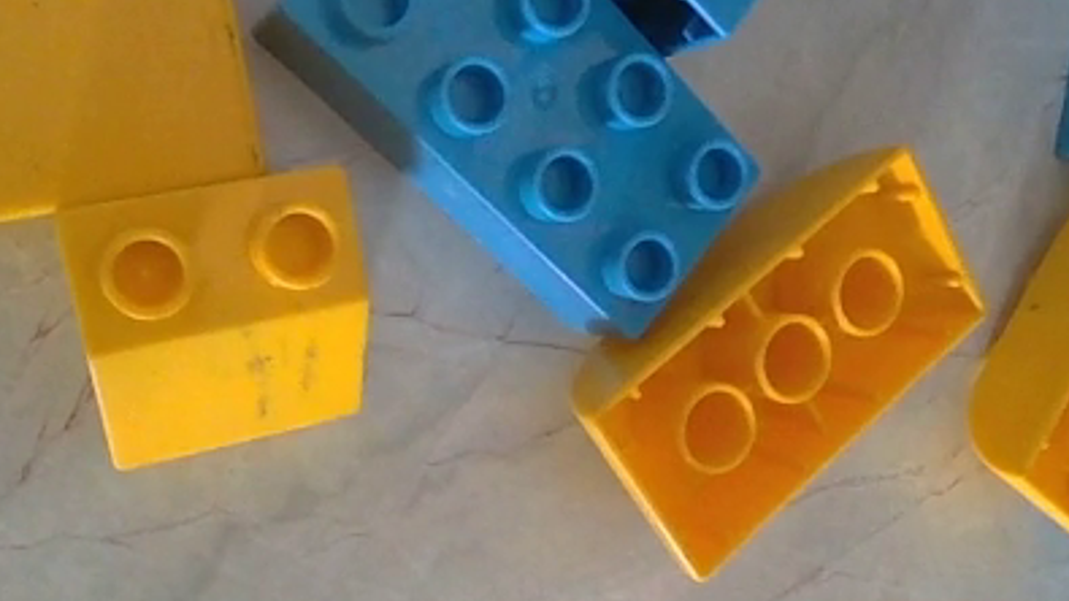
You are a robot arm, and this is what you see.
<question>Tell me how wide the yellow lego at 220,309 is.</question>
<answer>0.031 metres</answer>
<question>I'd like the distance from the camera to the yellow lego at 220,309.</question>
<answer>0.115 metres</answer>
